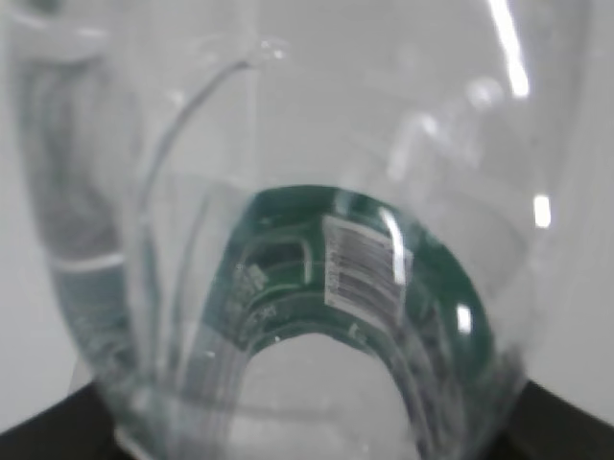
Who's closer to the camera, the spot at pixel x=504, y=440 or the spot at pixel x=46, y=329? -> the spot at pixel x=504, y=440
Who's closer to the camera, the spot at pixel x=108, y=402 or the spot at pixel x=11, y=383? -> the spot at pixel x=108, y=402
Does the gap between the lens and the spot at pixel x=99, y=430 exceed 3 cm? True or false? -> true
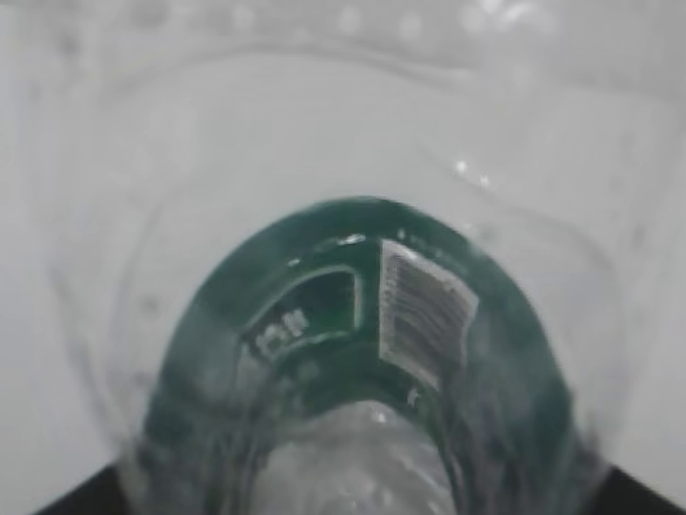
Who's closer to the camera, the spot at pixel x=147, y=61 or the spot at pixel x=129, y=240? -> the spot at pixel x=129, y=240
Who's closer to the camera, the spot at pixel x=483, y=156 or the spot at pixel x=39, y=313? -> the spot at pixel x=39, y=313
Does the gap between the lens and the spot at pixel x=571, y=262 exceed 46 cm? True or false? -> false
